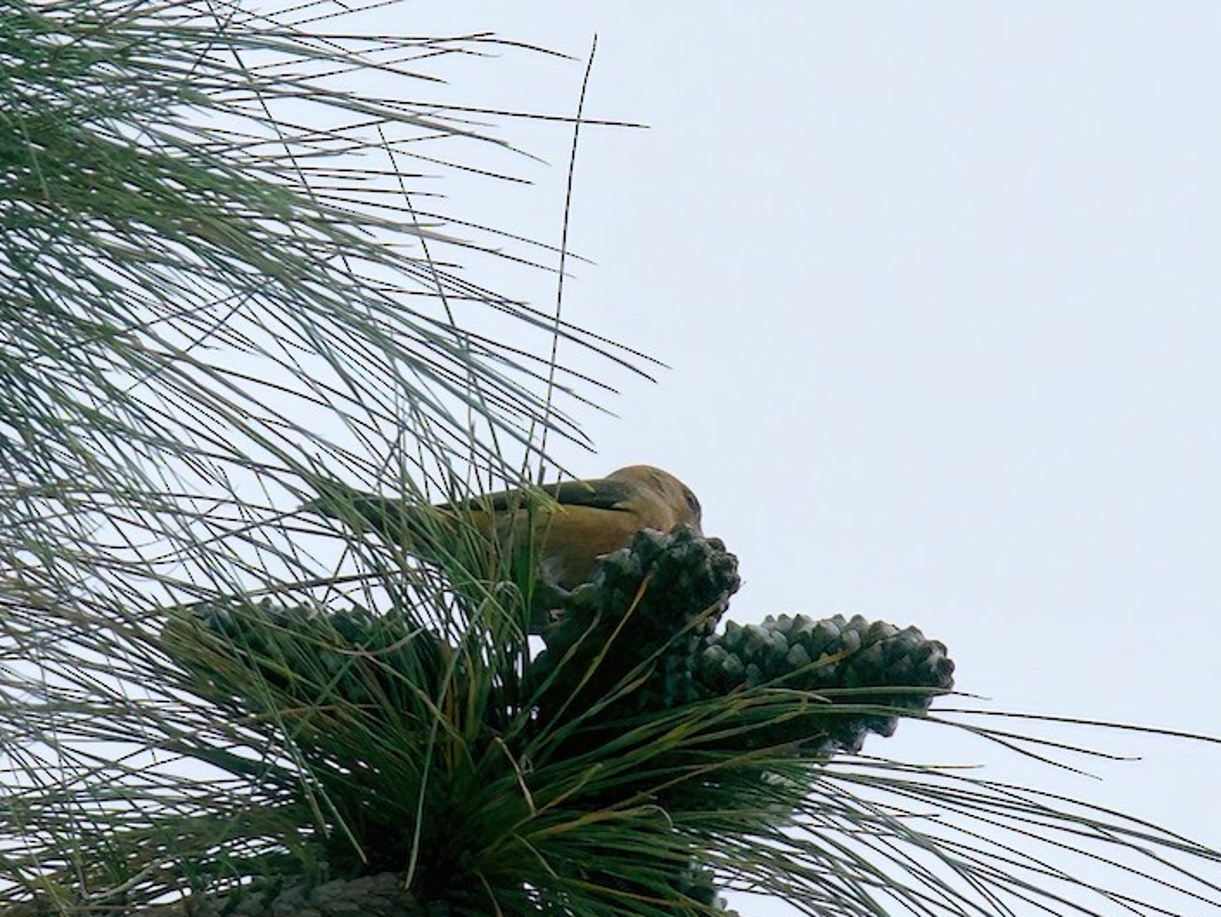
Prompt: What's the range from the camera to the bird at column 538, row 521 (cm)?
Response: 111.9

